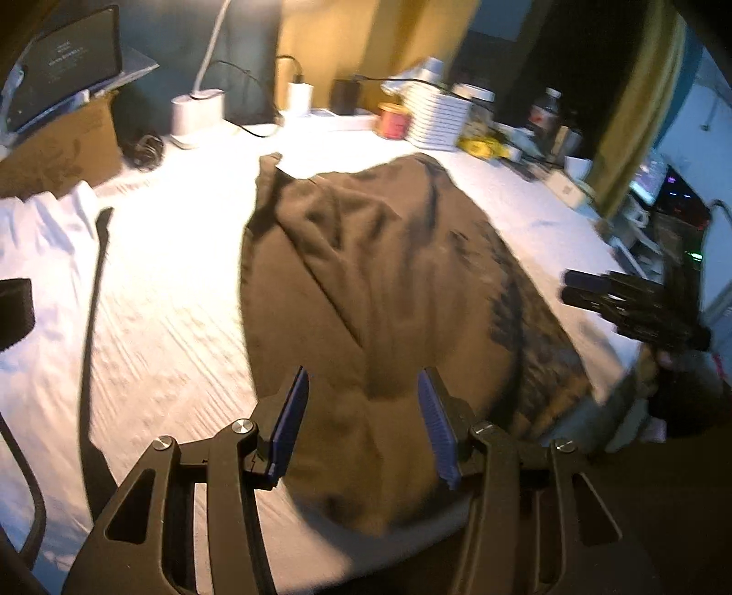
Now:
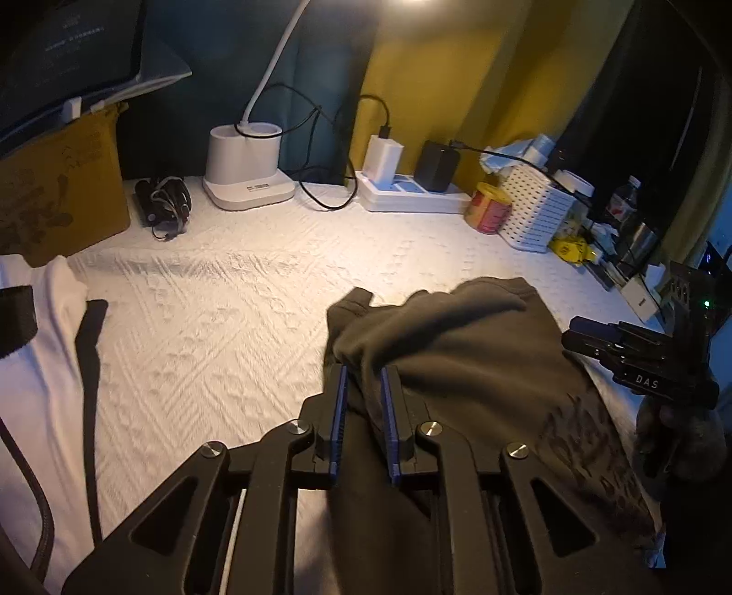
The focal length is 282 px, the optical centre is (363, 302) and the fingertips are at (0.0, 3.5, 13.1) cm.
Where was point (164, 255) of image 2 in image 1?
[149, 178]
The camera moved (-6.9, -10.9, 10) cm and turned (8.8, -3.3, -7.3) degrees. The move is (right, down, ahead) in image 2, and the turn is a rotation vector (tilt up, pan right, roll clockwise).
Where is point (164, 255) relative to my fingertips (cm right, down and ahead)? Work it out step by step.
Same point in image 1: (149, 178)
Lens distortion: too large to triangulate
Depth by eye ≈ 18.5 cm
Right of the camera ≈ -16.3 cm
Down from the camera ≈ -3.9 cm
Offset = (right, down, depth) − fingertips = (-16.3, -3.9, 18.5) − (0.0, 3.5, 13.1) = (-16.3, -7.4, 5.4) cm
Between the fingers? no
